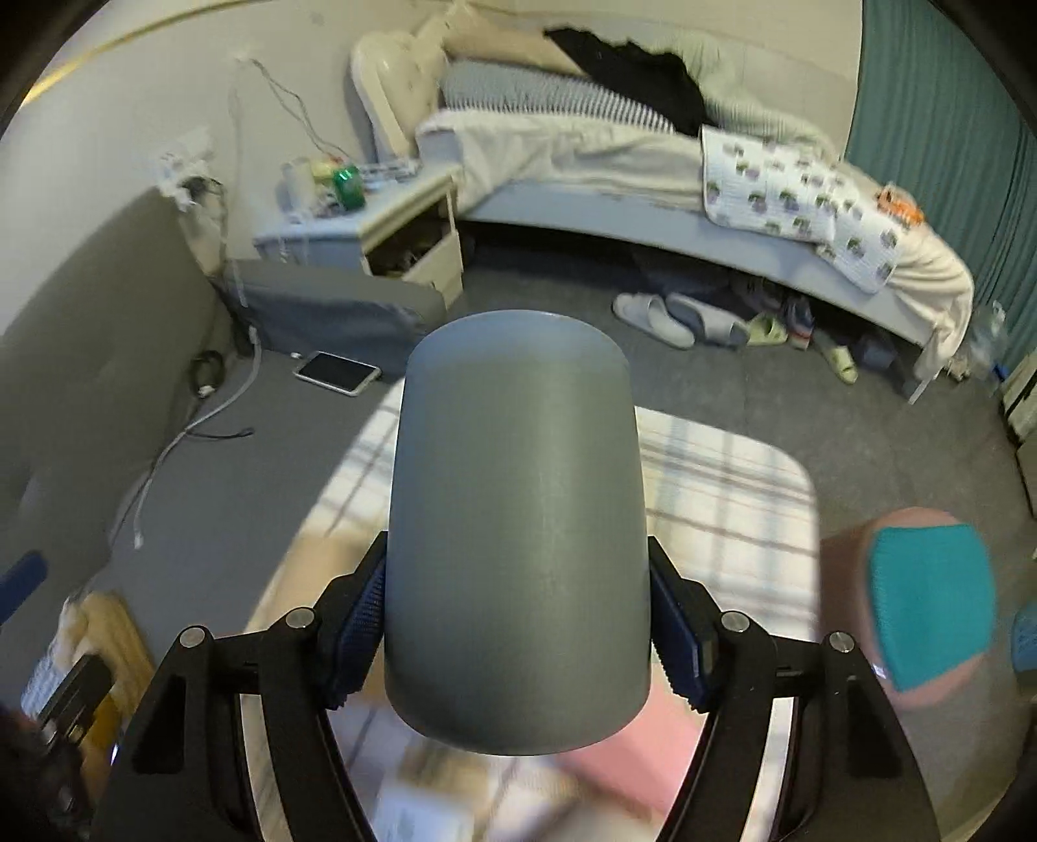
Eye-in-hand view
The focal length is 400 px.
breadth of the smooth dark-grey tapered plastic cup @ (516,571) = 2.5 inches.
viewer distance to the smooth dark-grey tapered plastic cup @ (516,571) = 3.1 inches.
